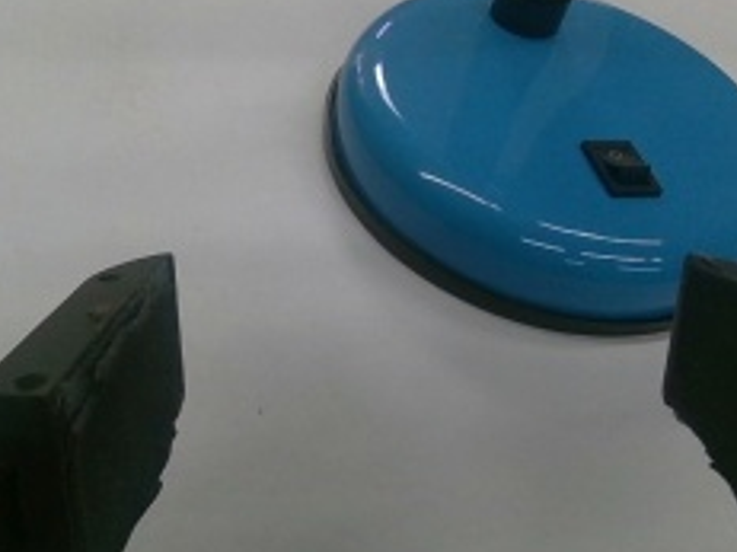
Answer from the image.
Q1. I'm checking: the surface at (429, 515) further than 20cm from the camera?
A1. no

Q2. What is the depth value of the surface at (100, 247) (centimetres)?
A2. 17.5cm

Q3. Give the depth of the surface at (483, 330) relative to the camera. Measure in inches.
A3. 7.0in

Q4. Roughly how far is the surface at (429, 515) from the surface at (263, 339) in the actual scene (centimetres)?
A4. 5.6cm

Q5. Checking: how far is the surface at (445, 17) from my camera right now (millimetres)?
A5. 227mm

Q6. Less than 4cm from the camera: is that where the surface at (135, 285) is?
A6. no

